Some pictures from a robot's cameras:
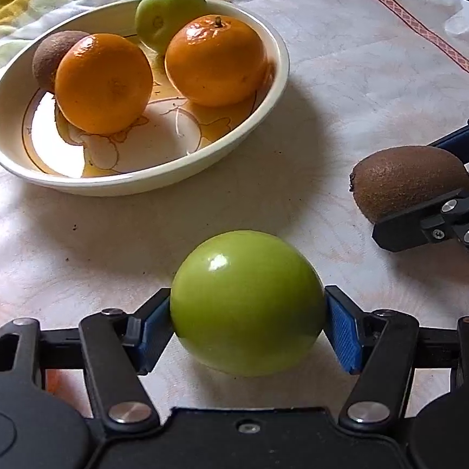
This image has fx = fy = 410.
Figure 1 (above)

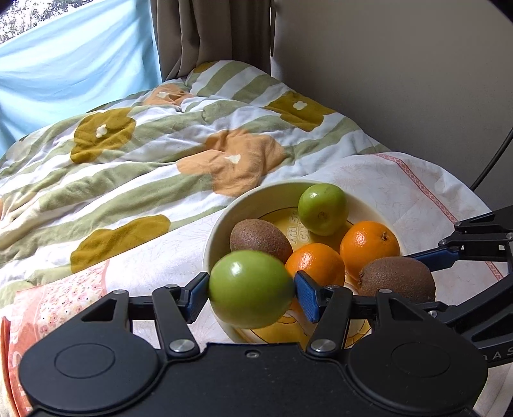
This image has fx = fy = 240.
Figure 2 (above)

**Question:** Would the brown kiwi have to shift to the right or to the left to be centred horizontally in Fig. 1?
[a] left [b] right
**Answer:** a

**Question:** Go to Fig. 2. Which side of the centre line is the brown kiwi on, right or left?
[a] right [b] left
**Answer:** a

